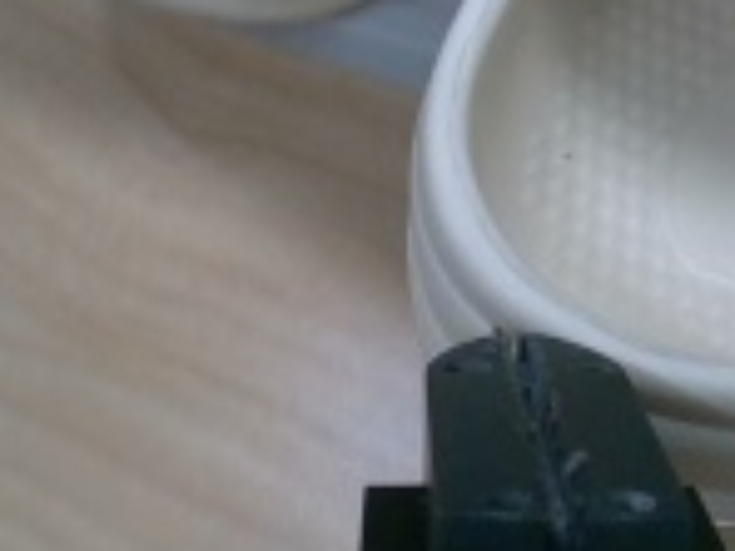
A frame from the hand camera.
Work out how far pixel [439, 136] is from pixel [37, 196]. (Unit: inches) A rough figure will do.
5 in
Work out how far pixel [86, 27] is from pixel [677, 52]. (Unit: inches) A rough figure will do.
5 in
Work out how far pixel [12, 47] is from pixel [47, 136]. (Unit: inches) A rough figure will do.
1 in
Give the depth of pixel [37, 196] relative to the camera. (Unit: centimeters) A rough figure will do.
21 cm
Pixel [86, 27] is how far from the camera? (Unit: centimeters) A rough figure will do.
24 cm
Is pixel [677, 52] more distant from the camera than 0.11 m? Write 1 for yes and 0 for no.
1
